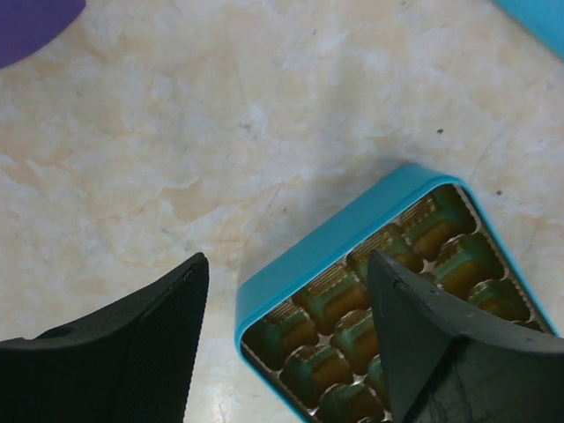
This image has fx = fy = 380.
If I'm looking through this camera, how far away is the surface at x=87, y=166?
~26.4 cm
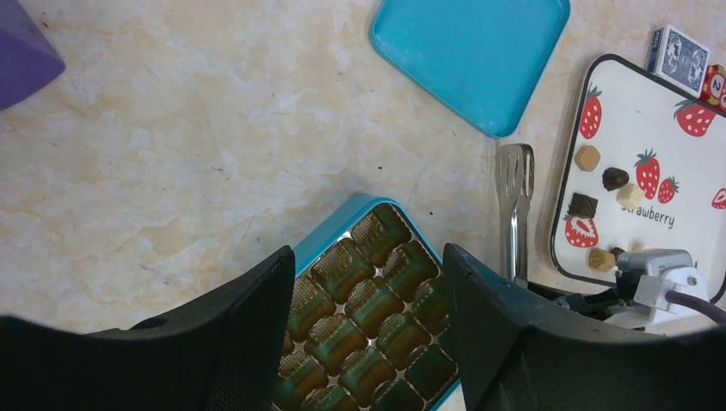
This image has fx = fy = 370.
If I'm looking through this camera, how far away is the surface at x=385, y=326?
~31.8 cm
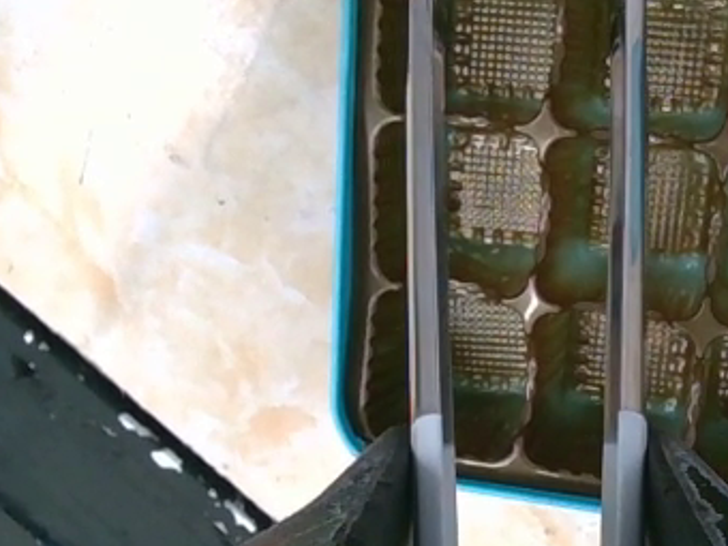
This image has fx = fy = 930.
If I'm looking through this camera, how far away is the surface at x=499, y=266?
~25.2 cm
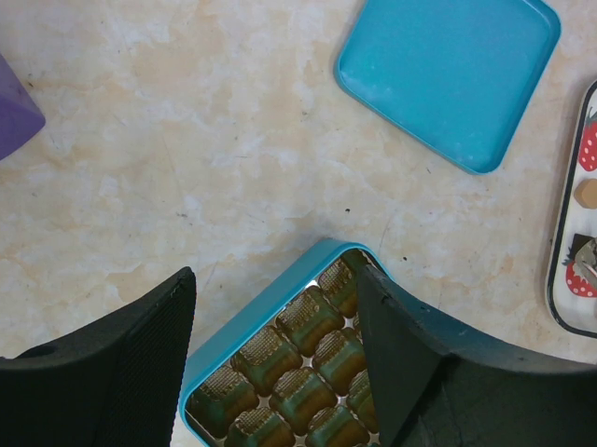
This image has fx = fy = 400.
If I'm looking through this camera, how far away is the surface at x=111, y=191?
~30.8 cm
